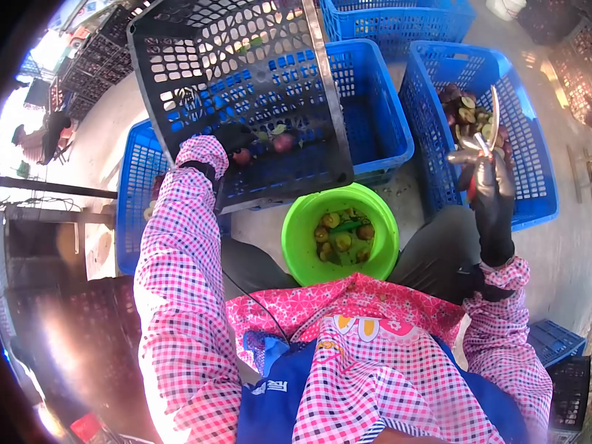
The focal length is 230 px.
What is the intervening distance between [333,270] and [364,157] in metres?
0.400

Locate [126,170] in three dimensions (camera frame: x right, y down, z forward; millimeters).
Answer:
(-667, -198, 680)

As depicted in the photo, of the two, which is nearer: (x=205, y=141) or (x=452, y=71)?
(x=205, y=141)

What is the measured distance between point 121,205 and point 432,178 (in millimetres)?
1069

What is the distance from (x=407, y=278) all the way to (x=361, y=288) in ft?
0.334

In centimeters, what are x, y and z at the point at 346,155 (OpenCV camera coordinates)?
(8.2, -11.3, 36.7)

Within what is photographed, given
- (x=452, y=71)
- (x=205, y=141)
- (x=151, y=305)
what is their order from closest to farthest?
(x=151, y=305), (x=205, y=141), (x=452, y=71)

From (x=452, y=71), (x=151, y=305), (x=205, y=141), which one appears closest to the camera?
(x=151, y=305)

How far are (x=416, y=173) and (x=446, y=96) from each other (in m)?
0.317

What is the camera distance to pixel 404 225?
0.699 metres

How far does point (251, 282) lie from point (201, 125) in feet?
1.517

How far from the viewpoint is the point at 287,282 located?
1.744 feet

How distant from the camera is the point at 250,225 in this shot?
859 mm

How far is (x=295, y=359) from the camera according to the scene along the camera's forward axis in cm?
26.5

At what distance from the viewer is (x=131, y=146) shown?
0.686 metres

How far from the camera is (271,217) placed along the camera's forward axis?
865 mm

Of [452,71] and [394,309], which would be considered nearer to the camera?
[394,309]

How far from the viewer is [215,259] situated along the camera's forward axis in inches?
13.00

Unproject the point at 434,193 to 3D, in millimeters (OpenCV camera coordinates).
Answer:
(396, -85, 563)

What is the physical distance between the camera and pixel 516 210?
1.582 ft

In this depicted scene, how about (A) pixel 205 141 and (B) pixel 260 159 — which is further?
(B) pixel 260 159

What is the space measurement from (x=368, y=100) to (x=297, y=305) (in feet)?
2.175

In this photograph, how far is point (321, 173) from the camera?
45.5cm
